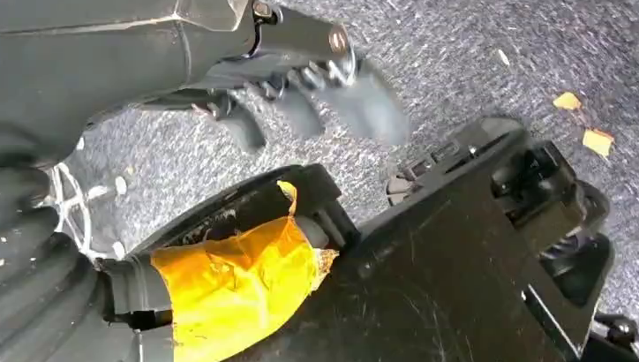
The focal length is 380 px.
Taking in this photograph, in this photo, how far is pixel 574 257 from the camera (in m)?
0.187

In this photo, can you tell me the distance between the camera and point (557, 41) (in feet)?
1.580

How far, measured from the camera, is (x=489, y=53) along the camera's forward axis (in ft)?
1.710

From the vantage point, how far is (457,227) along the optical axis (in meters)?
0.144

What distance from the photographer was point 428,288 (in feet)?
0.416

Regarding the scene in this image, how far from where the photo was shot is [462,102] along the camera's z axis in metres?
0.553

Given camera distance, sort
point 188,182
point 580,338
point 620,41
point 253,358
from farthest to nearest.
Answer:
point 188,182 → point 620,41 → point 580,338 → point 253,358

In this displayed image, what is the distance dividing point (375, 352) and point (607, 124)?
523mm

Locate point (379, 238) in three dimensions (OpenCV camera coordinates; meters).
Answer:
(0.020, 0.020, 0.130)

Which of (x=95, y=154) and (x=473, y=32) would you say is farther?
(x=95, y=154)

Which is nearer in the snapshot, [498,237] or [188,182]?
[498,237]

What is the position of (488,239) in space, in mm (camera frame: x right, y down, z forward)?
(67, 23, 149)

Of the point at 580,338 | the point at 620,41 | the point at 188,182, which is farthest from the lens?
the point at 188,182

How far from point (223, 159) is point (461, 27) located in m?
0.517

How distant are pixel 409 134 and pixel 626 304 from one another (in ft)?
1.241

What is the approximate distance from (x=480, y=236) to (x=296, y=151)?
578 millimetres

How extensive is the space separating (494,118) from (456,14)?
6.19 inches

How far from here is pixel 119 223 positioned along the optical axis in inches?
40.69

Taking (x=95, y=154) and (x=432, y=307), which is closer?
(x=432, y=307)

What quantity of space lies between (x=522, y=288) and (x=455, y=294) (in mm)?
36

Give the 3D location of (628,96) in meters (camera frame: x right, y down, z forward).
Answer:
(0.383, -0.104, 0.462)

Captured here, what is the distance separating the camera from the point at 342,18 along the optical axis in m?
0.611

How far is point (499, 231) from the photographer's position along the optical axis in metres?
0.154
